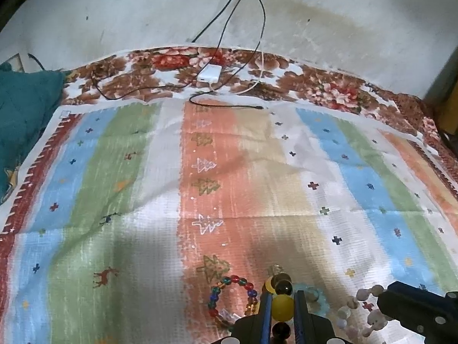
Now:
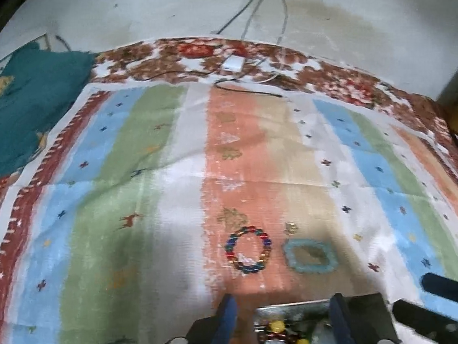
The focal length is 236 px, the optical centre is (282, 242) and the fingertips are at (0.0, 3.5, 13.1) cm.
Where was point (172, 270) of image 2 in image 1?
[155, 334]
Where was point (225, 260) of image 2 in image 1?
[208, 319]
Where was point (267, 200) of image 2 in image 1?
[250, 241]
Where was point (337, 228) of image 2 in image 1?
[328, 266]
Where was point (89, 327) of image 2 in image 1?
out of view
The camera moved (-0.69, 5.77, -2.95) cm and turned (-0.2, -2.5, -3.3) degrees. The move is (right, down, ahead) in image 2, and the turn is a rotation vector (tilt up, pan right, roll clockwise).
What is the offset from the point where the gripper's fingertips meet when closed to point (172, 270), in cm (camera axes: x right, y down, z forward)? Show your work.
Match in image 1: (155, 334)
Lens distortion: too large to triangulate
Depth by eye ≈ 24.5 cm
Right of the camera ≈ -12.4 cm
Down from the camera ≈ 3.1 cm
Offset = (right, down, depth) - fingertips = (-12.4, 3.1, 24.5) - (0.0, 3.5, 13.1) = (-12.4, -0.4, 11.4) cm
Between the fingers? no
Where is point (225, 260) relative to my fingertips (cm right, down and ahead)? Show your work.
Match in image 1: (208, 319)
Lens distortion: too large to triangulate
Depth by eye ≈ 27.2 cm
Right of the camera ≈ -6.7 cm
Down from the camera ≈ 2.2 cm
Offset = (right, down, depth) - fingertips = (-6.7, 2.2, 27.2) - (0.0, 3.5, 13.1) = (-6.7, -1.3, 14.1) cm
Between the fingers? no
